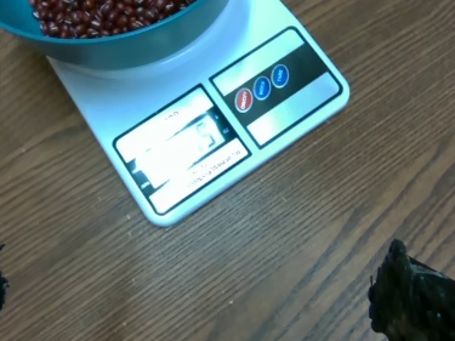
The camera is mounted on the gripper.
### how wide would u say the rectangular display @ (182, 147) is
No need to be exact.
67 mm

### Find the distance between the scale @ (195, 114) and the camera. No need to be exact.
249 mm

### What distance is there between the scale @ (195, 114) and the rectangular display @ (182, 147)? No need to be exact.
23 mm

